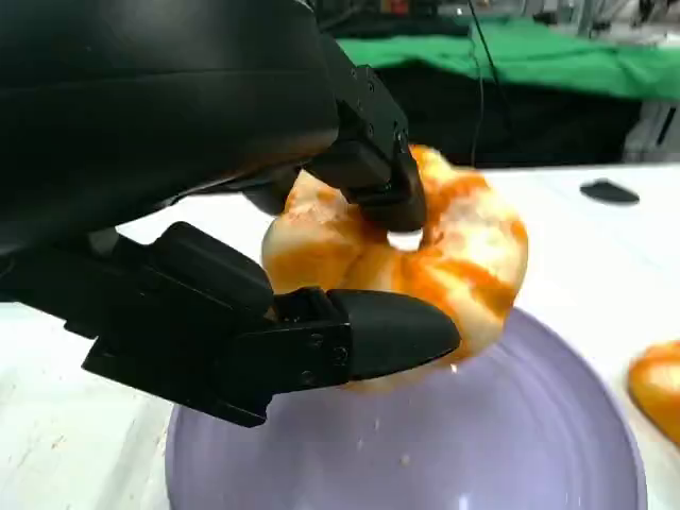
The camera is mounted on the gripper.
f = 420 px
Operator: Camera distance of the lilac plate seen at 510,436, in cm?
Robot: Approximately 19.7 centimetres
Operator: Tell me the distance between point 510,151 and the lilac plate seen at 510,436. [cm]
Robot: Approximately 64.2 centimetres
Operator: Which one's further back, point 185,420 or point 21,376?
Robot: Point 21,376
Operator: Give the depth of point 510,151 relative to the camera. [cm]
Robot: Approximately 73.8 centimetres
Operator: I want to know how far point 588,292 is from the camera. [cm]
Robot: Approximately 30.6 centimetres
